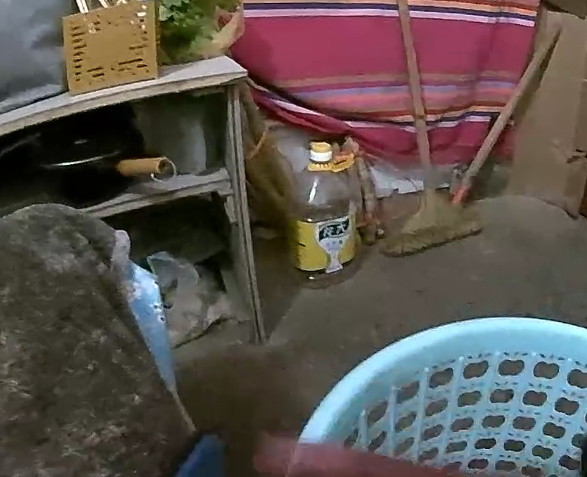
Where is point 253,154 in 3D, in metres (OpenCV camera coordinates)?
(-0.094, -0.188, 1.040)

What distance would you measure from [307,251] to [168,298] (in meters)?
0.336

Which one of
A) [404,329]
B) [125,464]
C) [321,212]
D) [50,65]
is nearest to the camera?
[125,464]

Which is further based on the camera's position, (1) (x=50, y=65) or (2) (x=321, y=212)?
(2) (x=321, y=212)

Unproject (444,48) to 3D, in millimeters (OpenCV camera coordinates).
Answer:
(405, -565, 1233)

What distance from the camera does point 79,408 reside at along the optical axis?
0.214 m

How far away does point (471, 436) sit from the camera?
275 millimetres

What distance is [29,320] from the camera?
276mm

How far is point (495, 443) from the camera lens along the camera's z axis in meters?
0.276

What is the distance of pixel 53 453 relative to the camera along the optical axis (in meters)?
0.190

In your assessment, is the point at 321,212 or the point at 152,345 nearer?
the point at 152,345

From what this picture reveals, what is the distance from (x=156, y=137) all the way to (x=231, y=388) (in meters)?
0.497

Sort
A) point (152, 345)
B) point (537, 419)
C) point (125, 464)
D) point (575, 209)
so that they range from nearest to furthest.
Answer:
point (125, 464)
point (537, 419)
point (152, 345)
point (575, 209)

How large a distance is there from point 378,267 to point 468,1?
0.823 metres

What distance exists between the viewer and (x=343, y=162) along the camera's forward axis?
1026 millimetres

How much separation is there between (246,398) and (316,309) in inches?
11.12

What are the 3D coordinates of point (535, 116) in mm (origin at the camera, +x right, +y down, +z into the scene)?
(791, -441, 1398)

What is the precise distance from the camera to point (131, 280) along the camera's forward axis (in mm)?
466

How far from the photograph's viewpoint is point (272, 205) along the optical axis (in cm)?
114.1

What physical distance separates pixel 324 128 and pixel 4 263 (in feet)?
3.293

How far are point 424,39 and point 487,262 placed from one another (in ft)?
2.163

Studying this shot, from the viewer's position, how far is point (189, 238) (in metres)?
1.020

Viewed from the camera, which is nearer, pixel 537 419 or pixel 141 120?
pixel 537 419
